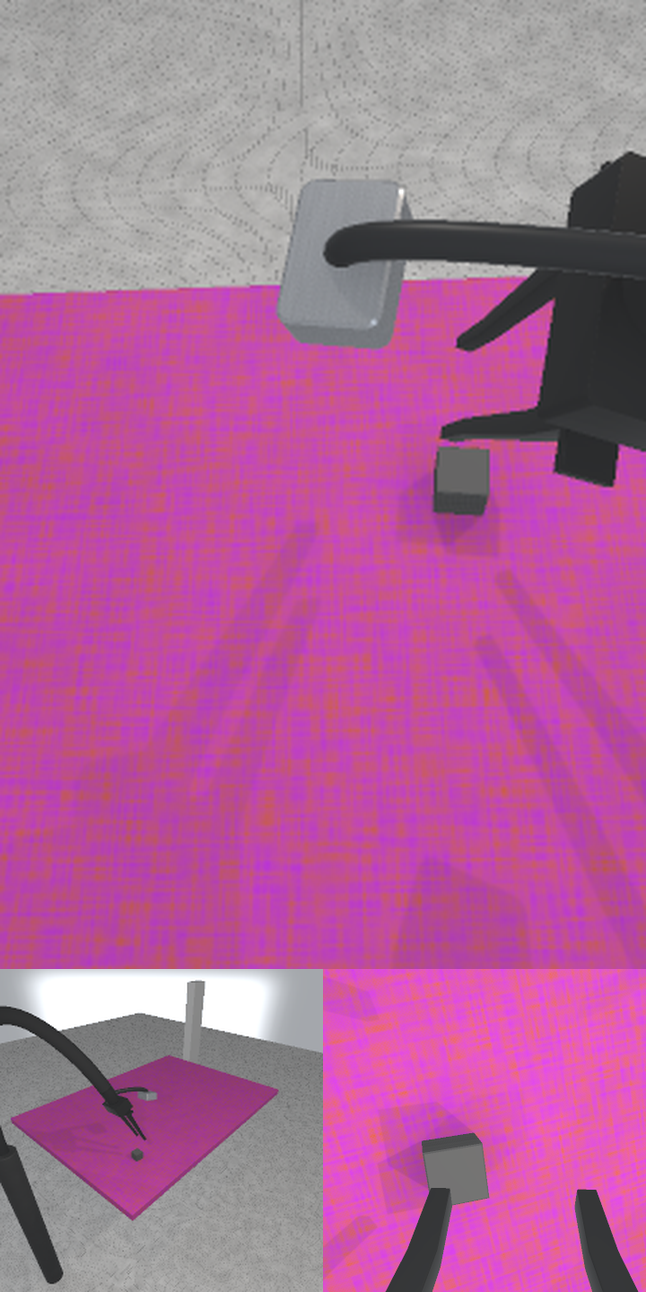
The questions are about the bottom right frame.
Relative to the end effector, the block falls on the left.
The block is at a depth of 18.7 centimetres.
